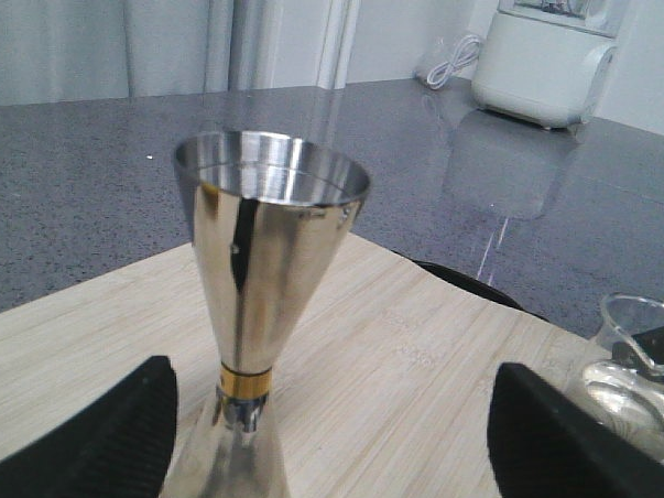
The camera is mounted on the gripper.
**Question:** Is 1.9 centimetres more than the distance from the fingertips to the jigger? (yes/no)
**Answer:** no

